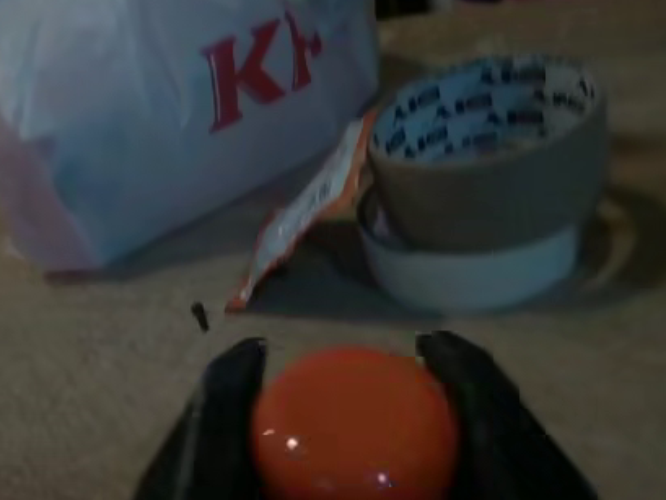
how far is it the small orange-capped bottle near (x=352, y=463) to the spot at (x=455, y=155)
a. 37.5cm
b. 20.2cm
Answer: b
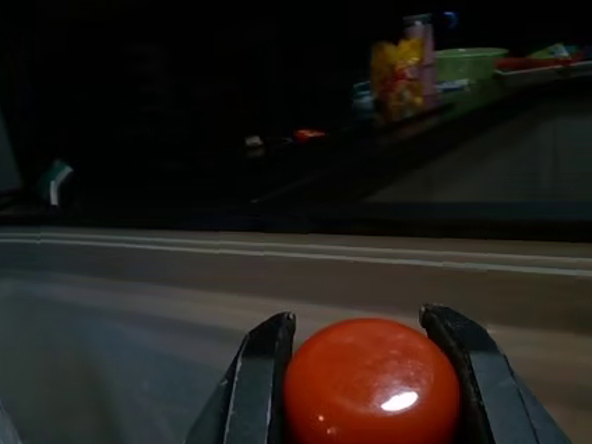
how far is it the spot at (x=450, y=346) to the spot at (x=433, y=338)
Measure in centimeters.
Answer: 0.6cm
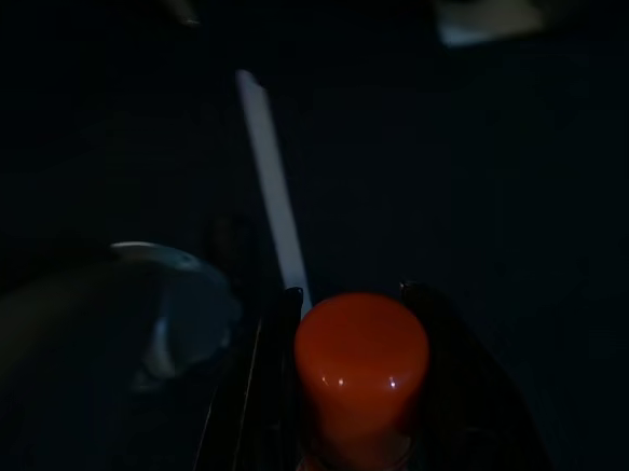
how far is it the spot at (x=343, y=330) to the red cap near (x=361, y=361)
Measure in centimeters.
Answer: 0.6cm
